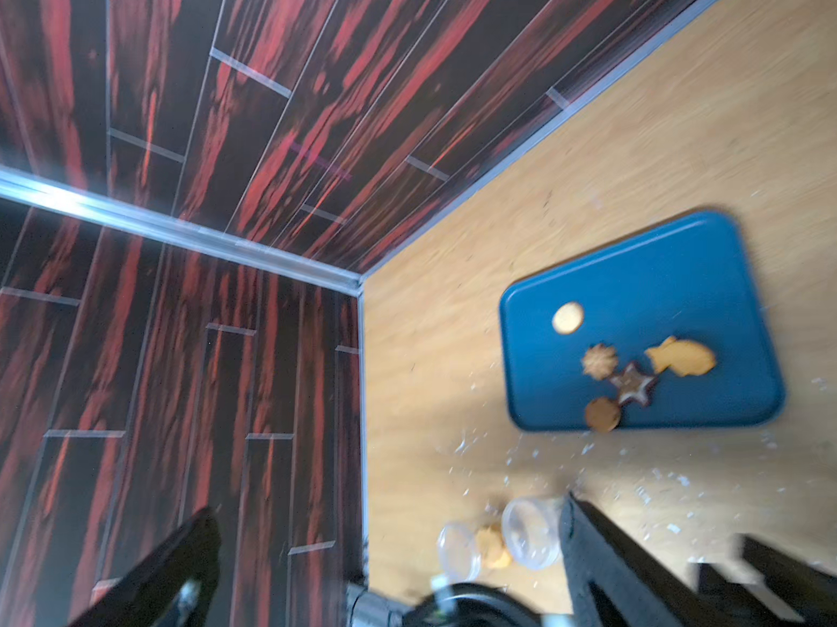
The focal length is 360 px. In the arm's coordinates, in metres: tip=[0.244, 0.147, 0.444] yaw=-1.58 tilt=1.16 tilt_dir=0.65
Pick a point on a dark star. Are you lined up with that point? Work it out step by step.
Dark star: pixel (635, 384)
Spot straight below the gripper: (776, 481)
Offset right in the picture: about -0.093 m
Offset up in the picture: about 0.096 m
Picture right, in the arm's axes = (cos(yaw), sin(yaw)) = (cos(-1.58), sin(-1.58)) = (-0.009, -1.000)
Picture up, in the arm's axes = (-sin(yaw), cos(yaw)) = (1.000, -0.009)
Move = offset right * picture right + offset up * picture up = -0.093 * (-0.009, -1.000) + 0.096 * (1.000, -0.009) = (0.097, 0.092) m
Goal = tip + move = (0.244, 0.147) + (0.097, 0.092) = (0.341, 0.239) m
Distance to move = sqrt(0.097^2 + 0.092^2) = 0.134 m
Lined up (within 0.02 m)? 0.134 >= 0.02, so no
